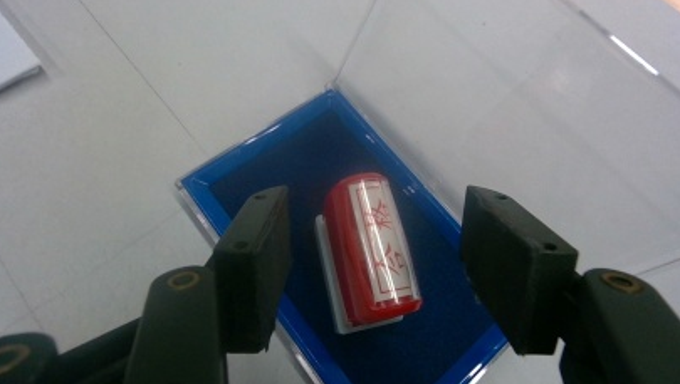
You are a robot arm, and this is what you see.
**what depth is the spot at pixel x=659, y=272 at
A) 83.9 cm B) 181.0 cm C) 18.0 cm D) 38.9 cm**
C)

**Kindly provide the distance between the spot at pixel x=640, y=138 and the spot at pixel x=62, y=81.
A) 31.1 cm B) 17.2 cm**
A)

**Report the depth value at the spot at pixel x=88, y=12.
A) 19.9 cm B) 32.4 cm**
A)

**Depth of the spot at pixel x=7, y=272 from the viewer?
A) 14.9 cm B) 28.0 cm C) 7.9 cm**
A)

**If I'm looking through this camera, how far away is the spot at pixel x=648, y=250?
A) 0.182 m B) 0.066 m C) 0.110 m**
A)

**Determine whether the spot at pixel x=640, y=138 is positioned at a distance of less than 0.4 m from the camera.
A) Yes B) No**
A)

